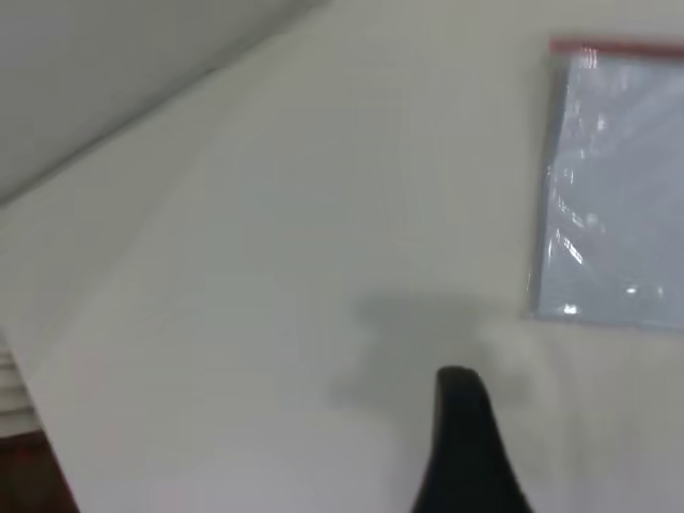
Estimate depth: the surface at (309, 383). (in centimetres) 59.2 centimetres.
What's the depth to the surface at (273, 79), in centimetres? 62.3 centimetres.
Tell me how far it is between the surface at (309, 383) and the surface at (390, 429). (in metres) 0.083 metres.
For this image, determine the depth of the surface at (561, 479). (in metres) 0.550 metres.
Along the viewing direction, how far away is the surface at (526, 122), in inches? 22.8 inches.
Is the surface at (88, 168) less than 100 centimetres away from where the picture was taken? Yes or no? Yes.
